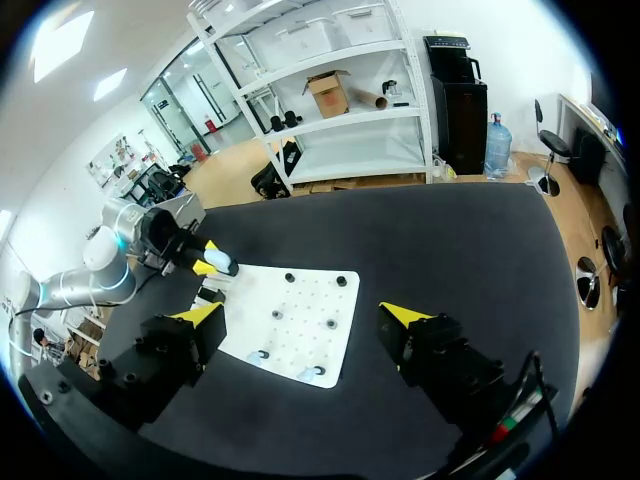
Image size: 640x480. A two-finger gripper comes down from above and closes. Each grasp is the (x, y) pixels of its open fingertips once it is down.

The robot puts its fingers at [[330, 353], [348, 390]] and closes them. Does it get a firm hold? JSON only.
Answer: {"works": false, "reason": "misses"}

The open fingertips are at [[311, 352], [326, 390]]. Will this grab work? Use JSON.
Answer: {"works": true}

